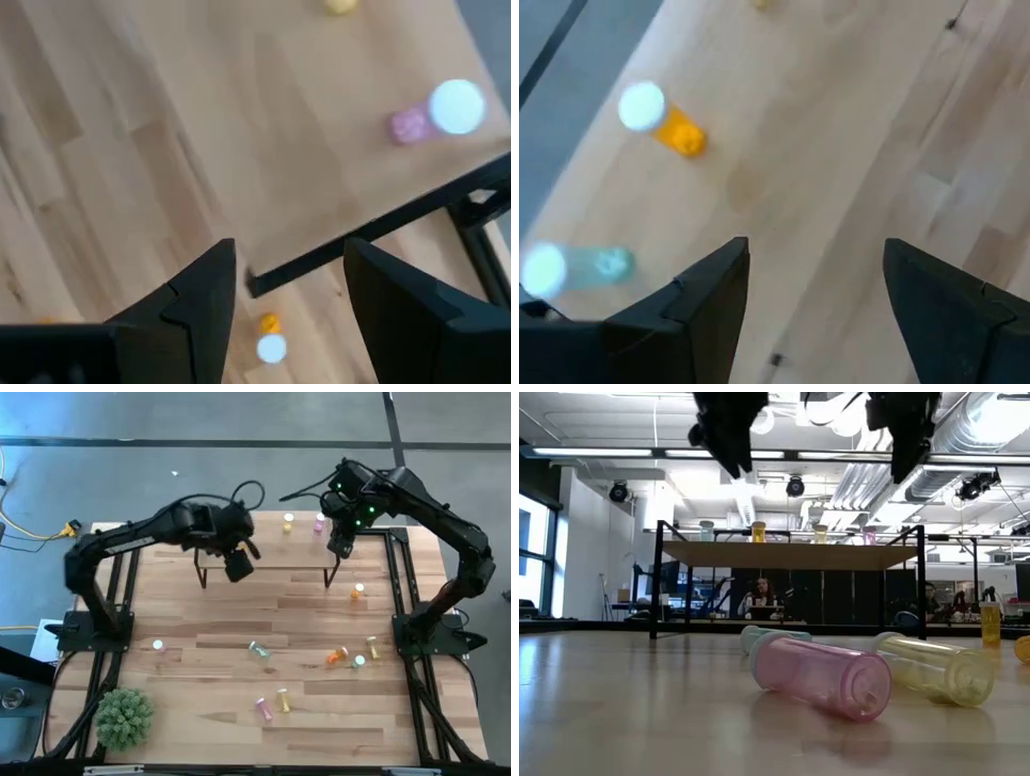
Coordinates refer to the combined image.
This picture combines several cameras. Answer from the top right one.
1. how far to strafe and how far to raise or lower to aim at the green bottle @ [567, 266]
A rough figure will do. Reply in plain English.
To aim the arm at the green bottle @ [567, 266], jog it 5 inches to the left and 1 inch down.
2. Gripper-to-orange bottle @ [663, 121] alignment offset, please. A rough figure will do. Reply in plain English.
Centering the claw on the orange bottle @ [663, 121] means moving it 3 inches to the left and 1 inch up.
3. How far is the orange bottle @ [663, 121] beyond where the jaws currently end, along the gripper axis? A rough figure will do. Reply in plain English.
Looking down the gripper's axis, the fingertips are behind the orange bottle @ [663, 121] by 3 inches.
